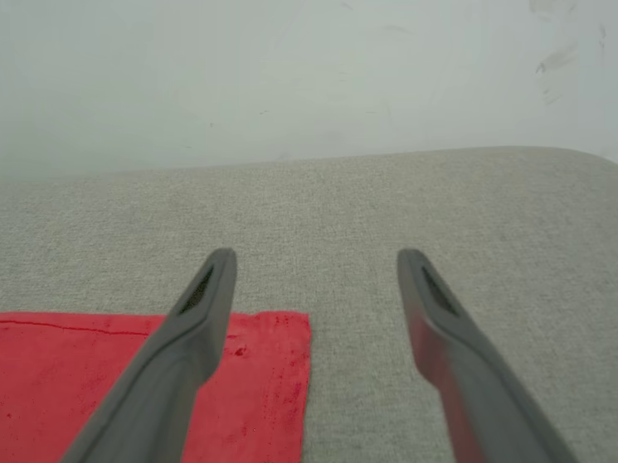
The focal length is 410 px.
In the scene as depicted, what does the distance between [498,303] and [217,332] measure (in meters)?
0.19

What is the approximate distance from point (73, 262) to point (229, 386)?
0.15 m

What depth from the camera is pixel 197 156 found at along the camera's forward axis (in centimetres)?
56.1

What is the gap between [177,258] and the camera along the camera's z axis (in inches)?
10.48

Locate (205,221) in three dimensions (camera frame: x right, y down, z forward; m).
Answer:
(-0.077, -0.008, 0.299)

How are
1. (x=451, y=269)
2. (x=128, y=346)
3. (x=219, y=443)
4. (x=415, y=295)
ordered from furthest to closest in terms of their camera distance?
(x=451, y=269), (x=128, y=346), (x=219, y=443), (x=415, y=295)

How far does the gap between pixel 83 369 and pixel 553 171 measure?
37.7cm

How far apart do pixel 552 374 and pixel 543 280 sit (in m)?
0.07

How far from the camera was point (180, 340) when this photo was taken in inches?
3.02

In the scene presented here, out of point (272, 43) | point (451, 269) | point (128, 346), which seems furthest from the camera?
point (272, 43)

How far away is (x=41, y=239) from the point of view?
11.54 inches

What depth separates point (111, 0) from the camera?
442 mm

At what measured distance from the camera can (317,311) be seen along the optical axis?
0.23 m

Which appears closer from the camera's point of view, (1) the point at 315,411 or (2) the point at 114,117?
(1) the point at 315,411

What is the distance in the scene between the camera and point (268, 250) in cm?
26.7

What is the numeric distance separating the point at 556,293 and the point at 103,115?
0.53 m

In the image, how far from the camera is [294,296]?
0.765ft

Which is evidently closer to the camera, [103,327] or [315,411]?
[315,411]

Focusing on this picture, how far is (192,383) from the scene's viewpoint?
0.246ft

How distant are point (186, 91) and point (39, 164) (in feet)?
0.80

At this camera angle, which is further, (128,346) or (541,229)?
(541,229)

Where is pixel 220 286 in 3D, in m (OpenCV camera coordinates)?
(-0.020, 0.012, 0.090)

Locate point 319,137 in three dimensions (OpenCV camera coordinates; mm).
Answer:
(14, -128, 551)
